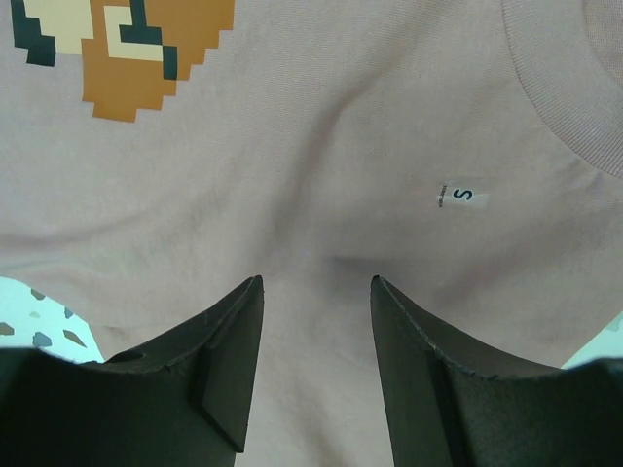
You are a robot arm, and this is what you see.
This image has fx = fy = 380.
what is distance of the spot at [430, 117] to the camera
No need to be exact. Answer: 6 inches
Checking: how far is the spot at [500, 19] from my camera right now? No need to be exact. Answer: 5 inches
Work out how far the spot at [273, 21] is from the camera's viewpoint. No need to be exact. Answer: 6 inches
what is distance of the spot at [285, 296] to the camera
No need to be exact. Answer: 7 inches
what depth is the spot at [296, 204] at
No need to be exact. Answer: 7 inches
Could you tell me how far apart the spot at [273, 21] and the spot at [285, 296] really are? No need to be exact. Answer: 5 inches
Quick check: how far is the spot at [253, 37] from the spot at [328, 417]? No need to be exact. Answer: 8 inches
